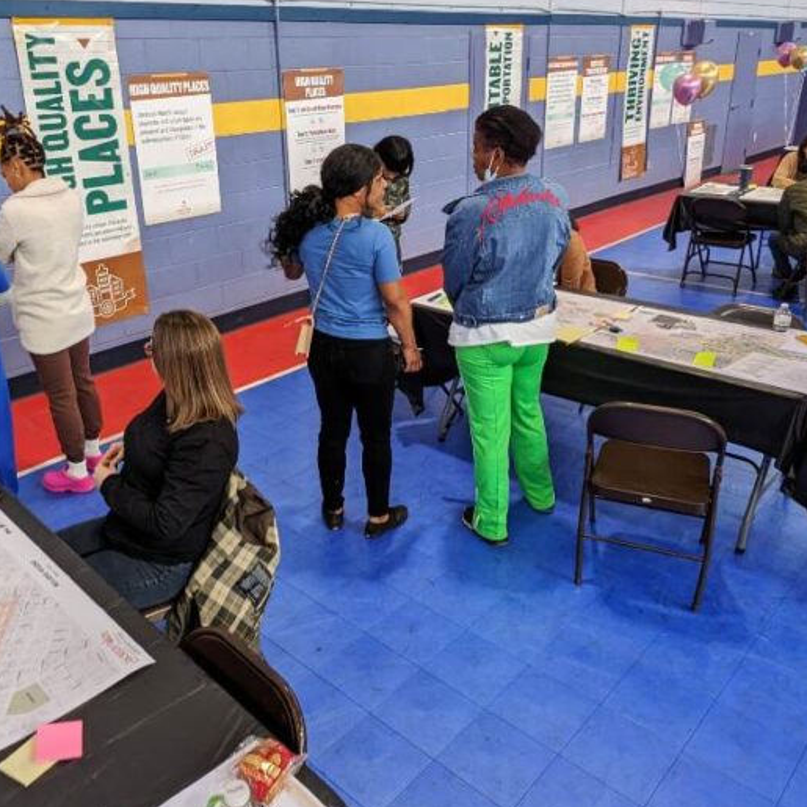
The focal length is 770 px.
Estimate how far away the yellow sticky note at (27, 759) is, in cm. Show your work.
Opposite edges: (0, 770), (36, 739)
Real span ≈ 8.5 cm
Span in pixels = sqrt((36 - 0)^2 + (770 - 739)^2) = 48 px
Depth = focal length * real span / span in pixels = 770 * 8.5 / 48 = 136.4 cm
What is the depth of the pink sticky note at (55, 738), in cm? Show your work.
Opposite edges: (31, 739), (84, 739)
Real span ≈ 9.3 cm
Span in pixels = 84 - 31 = 53 px
Depth = focal length * real span / span in pixels = 770 * 9.3 / 53 = 135.1 cm
